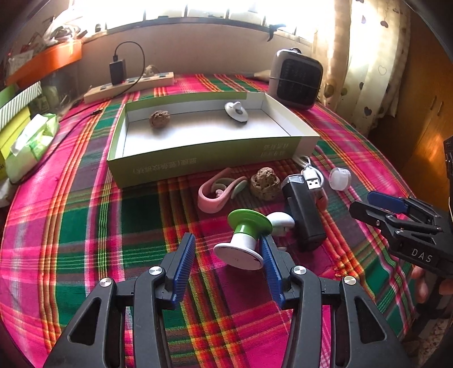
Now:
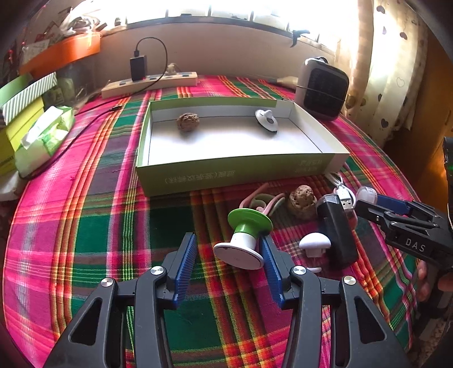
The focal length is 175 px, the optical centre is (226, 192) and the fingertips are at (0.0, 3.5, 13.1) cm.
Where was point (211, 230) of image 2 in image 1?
[176, 214]
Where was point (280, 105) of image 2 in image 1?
[251, 97]
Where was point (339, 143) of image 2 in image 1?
[309, 128]
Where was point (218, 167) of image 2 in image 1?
[180, 155]
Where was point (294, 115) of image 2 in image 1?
[266, 105]
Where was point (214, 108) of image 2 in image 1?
[186, 104]
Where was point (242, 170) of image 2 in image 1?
[207, 158]
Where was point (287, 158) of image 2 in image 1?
[252, 143]
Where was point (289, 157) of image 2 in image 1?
[254, 142]
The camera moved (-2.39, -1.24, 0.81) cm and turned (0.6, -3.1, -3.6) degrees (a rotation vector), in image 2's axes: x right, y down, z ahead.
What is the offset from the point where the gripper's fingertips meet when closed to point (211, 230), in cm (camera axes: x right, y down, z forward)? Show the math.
In image 1: (176, 214)
Lens distortion: too large to triangulate
Estimated depth ≈ 13.6 cm
Right of the camera = (x − centre x) × depth ÷ focal length = (211 − 226) × 13.6 ÷ 175 = -1.2 cm
Down from the camera = (y − centre y) × depth ÷ focal length = (230 − 192) × 13.6 ÷ 175 = 3.0 cm
Offset = (right, down, depth) − fingertips = (-1.2, 3.0, 13.6) − (0.0, 3.5, 13.1) = (-1.2, -0.5, 0.5) cm
Would closing now pinch that exact spot? maybe
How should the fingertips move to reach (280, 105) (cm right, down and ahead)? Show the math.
In image 1: (251, 97)
Lens distortion: too large to triangulate
Estimated depth ≈ 26.2 cm
Right of the camera ≈ 9.2 cm
Down from the camera ≈ -14.9 cm
Offset = (right, down, depth) − fingertips = (9.2, -14.9, 26.2) − (0.0, 3.5, 13.1) = (9.2, -18.4, 13.1) cm
Would closing now pinch that exact spot? no
